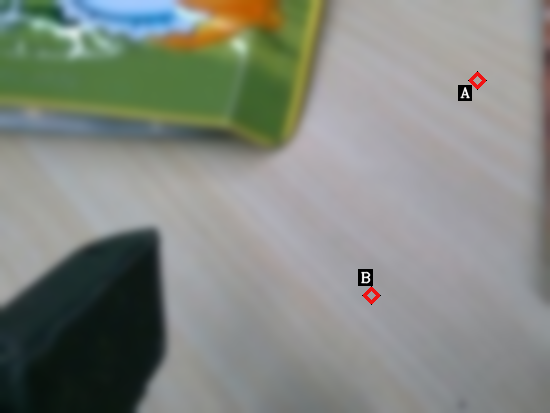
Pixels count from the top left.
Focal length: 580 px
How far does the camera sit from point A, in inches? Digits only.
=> 6.1
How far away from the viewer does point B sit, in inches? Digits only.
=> 5.1
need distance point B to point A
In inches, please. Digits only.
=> 2.7
